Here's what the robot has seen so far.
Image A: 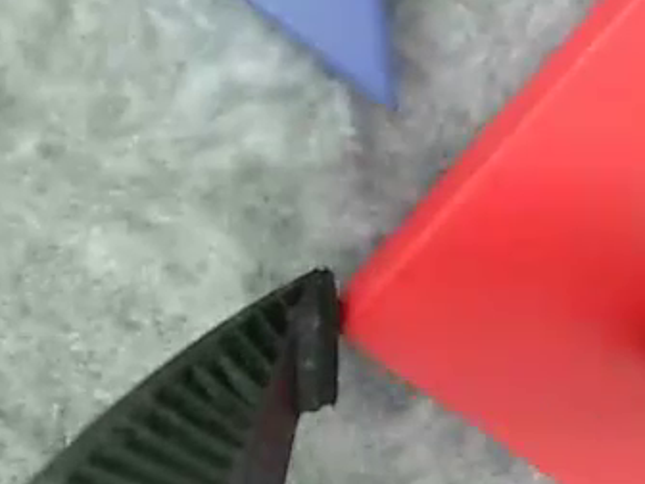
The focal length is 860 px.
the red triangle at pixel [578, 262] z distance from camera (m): 0.108
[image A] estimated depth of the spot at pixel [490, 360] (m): 0.114
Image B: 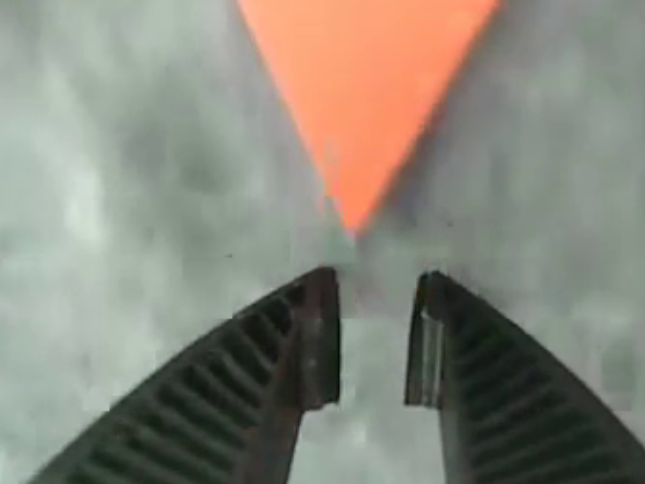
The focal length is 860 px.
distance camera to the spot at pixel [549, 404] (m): 0.099
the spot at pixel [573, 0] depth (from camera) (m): 0.096
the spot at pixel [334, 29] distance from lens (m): 0.099
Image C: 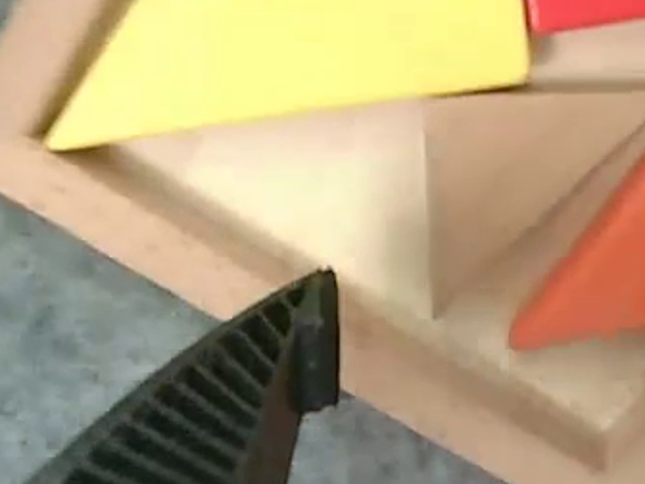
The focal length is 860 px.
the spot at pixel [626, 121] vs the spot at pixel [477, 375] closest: spot at pixel [626, 121]
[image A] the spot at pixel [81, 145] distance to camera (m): 0.117
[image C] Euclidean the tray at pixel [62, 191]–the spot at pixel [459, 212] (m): 0.057
